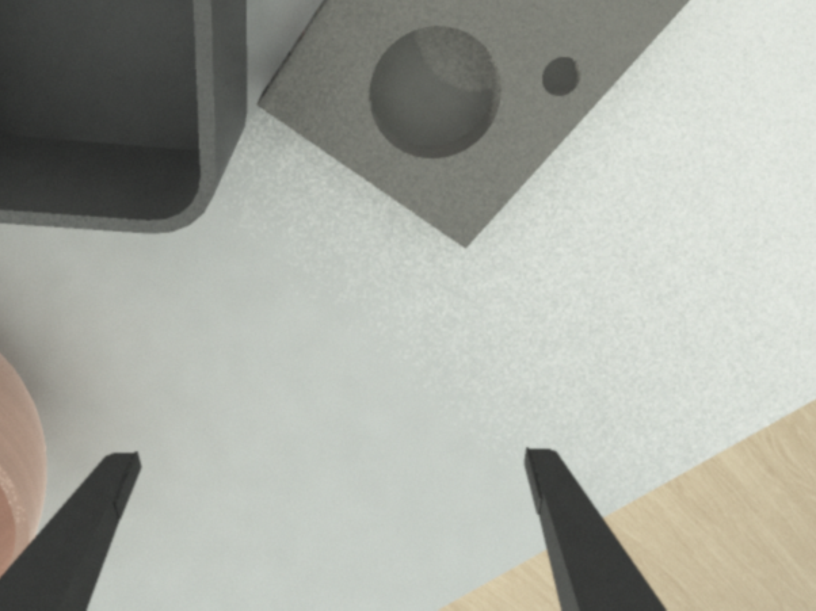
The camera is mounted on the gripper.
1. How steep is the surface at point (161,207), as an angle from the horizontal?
90°
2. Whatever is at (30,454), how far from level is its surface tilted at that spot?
80°
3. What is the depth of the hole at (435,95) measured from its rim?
1.4 centimeters
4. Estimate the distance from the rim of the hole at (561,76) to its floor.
0.7 centimeters
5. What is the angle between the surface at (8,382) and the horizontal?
65°
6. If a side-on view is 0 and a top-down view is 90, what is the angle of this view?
57°
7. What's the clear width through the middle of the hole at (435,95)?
4.4 centimeters
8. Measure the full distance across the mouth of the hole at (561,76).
1.3 centimeters
